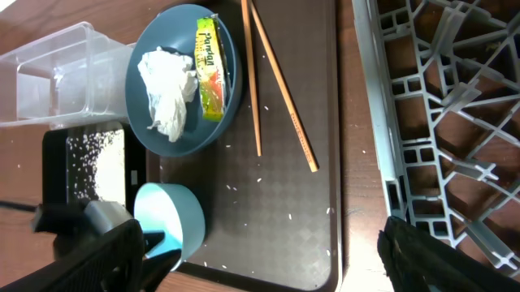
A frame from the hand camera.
Depth-wise, along the approach, the bowl located at (171, 32) lies in front of the fingers by 13.4 inches.
From the hand camera's perspective, the bowl located at (171, 32) is offset from the gripper centerline by 2.5 inches up.
For the fingers to line up with the bowl located at (171, 32), the hand should shift 5.0 inches to the left.
